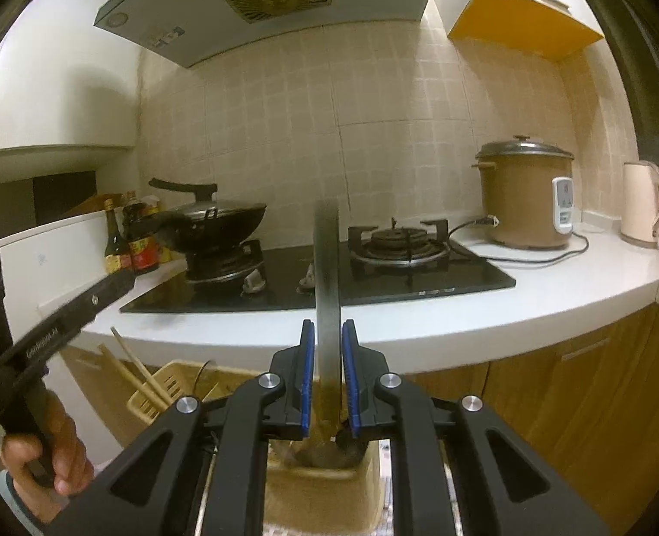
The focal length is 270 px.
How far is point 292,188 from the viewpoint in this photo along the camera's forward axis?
2.646 feet

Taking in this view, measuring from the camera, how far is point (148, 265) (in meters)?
0.752

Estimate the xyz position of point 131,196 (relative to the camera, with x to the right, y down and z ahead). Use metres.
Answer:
(-0.681, -0.244, 0.703)

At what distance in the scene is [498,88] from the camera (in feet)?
2.018

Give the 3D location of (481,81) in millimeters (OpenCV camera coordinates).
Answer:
(512, -627, 620)

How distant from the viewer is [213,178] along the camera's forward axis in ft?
2.694

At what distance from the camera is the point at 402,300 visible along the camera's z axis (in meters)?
0.344

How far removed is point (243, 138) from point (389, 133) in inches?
18.45

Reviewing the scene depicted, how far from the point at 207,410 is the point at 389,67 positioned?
92.7cm

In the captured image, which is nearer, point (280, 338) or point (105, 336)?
point (280, 338)

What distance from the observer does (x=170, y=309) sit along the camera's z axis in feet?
1.333

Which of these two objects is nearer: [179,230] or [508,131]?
[179,230]

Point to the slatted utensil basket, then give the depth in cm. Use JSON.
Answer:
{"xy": [156, 391], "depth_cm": 16.9}

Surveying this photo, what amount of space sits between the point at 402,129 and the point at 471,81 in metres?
0.324

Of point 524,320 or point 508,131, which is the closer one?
point 524,320

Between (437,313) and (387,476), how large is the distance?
0.194 meters

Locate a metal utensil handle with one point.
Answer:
(327,287)

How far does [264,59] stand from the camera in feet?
2.228

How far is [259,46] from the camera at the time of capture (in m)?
0.663
